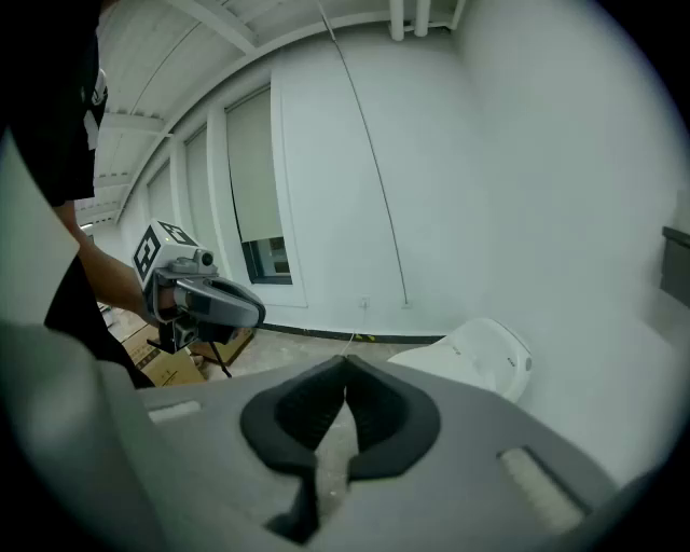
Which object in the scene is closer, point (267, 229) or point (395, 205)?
point (395, 205)

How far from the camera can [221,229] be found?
1.487m

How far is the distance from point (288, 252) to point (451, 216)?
131.1cm

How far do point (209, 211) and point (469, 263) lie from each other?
255.5cm

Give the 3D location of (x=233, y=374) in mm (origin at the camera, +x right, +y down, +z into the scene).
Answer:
(-978, 885, 1112)

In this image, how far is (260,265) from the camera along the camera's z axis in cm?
202.5

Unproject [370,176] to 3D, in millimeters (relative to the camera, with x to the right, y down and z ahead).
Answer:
(172, -684, 1045)

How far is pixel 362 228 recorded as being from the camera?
1.174 m

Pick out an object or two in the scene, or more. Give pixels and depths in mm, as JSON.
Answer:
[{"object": "toilet", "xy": [474, 357], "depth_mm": 590}]

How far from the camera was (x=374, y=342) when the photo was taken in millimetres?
1432

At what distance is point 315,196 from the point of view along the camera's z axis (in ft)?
3.865

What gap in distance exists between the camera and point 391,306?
1.316m

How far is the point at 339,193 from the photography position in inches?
44.53

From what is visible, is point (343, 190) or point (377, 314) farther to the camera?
point (377, 314)

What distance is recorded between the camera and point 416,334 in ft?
4.352

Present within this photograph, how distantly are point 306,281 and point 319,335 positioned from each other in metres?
0.575

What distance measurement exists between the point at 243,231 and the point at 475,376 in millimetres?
2311

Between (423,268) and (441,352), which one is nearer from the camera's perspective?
(441,352)
